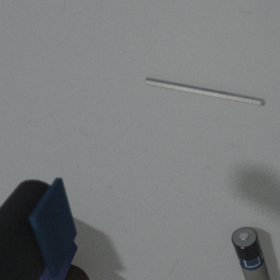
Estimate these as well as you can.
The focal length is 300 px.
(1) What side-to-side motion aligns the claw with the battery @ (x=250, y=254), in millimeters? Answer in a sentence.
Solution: Lining my fingers up with the battery @ (x=250, y=254) takes a sideways move of 40 mm right.
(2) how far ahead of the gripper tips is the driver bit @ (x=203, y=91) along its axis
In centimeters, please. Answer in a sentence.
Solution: The forward offset of the driver bit @ (x=203, y=91) from the gripper's fingertips along the approach axis is 8.1 cm.
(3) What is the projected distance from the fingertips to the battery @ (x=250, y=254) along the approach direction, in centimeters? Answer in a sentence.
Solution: Looking down the gripper's axis, the fingertips are behind the battery @ (x=250, y=254) by 6.9 cm.
